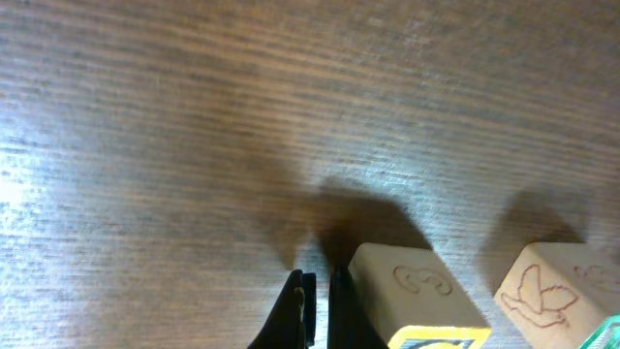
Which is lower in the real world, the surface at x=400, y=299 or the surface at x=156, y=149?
the surface at x=156, y=149
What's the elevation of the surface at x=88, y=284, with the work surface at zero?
0.0 centimetres
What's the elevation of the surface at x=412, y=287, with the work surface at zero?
1.7 centimetres
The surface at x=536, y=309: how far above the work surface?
1.5 centimetres
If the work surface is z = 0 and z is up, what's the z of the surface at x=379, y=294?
1.9 centimetres
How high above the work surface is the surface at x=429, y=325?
2.9 centimetres
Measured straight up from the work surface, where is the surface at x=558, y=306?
2.0 centimetres
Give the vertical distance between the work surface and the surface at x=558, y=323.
2.2 centimetres
